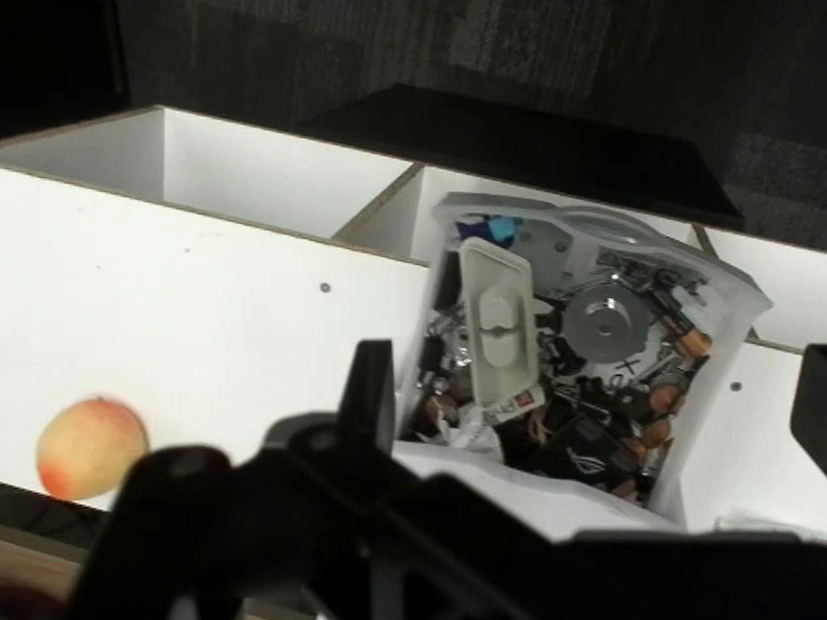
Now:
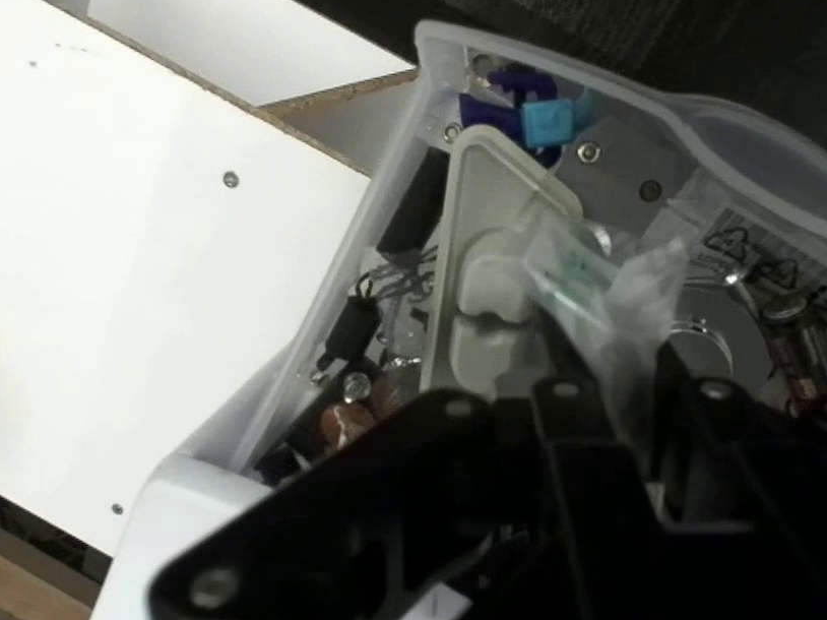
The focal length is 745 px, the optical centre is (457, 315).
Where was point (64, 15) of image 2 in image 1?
[201, 216]
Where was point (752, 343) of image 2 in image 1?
[635, 304]
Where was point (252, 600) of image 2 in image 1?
on the gripper
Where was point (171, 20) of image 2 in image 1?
[225, 176]
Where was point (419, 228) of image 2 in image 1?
[452, 293]
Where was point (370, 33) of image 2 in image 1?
[371, 145]
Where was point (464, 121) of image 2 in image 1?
[462, 235]
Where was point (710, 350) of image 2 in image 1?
[614, 315]
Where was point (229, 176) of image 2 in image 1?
[323, 285]
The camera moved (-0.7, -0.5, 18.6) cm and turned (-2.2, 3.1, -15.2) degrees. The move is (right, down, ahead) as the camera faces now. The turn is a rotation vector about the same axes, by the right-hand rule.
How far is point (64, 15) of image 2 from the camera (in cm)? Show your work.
Same point in image 1: (201, 216)
Lens distortion: small
With the camera's turn undone = (201, 216) rotated by (2.2, -3.1, 15.2) degrees = (193, 114)
Parallax in x = 193 - 64 = 129 px
Pixels from centre = 193 - 457 = -264 px
Depth = (focal length * move right - pixels from centre * move ahead) / parallax = (745 * (-0.7) - (-264) * 18.6) / 129 = (-521.5 - (-4910.4)) / 129 = 4388.9 / 129 = 34.0 cm
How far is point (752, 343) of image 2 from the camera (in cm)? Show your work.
Same point in image 1: (635, 304)
Lens distortion: small
With the camera's turn undone = (635, 304) rotated by (2.2, -3.1, 15.2) degrees = (594, 317)
Parallax in x = 594 - 752 = -158 px
Pixels from centre = 594 - 457 = 137 px
Depth = (focal length * move right - pixels from centre * move ahead) / parallax = (745 * (-0.7) - 137 * 18.6) / (-158) = (-521.5 - 2548.2) / (-158) = -3069.7 / (-158) = 19.4 cm
